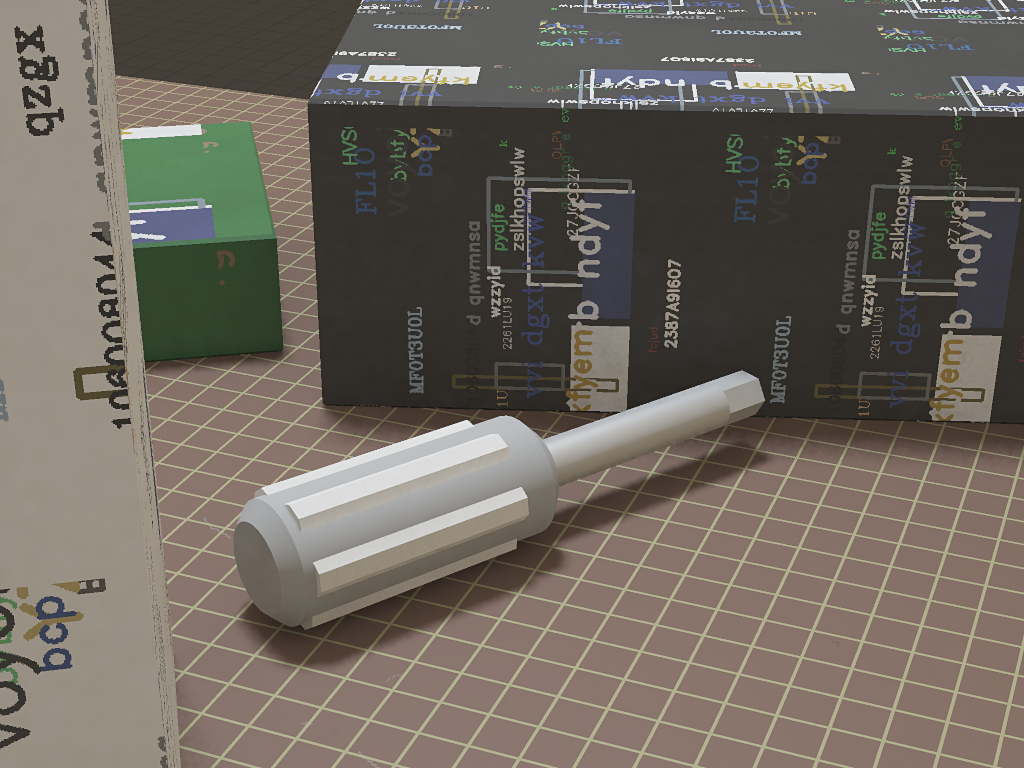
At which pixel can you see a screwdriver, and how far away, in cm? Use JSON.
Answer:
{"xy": [443, 501], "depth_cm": 29.3}

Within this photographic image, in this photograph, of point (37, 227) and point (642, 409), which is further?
point (642, 409)

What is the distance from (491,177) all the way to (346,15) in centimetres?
302.8

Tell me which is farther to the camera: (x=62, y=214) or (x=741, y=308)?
(x=741, y=308)

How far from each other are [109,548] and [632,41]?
0.231m

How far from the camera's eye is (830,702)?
273 mm

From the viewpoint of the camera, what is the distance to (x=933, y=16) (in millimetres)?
394

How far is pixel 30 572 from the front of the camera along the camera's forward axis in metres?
0.171

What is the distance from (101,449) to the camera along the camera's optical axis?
16.7 cm

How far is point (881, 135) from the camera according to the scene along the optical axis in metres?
0.332

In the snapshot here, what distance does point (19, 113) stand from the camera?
15.1 centimetres

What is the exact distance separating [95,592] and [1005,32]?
0.275 meters

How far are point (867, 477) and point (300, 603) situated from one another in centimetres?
12.1

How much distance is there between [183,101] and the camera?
56.0cm

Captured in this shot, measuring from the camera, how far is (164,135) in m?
0.438

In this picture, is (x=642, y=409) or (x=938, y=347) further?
(x=938, y=347)

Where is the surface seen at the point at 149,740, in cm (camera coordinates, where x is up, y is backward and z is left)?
(-3.8, -18.3, 3.9)

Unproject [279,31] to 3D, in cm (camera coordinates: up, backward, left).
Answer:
(65.0, -317.2, 42.9)
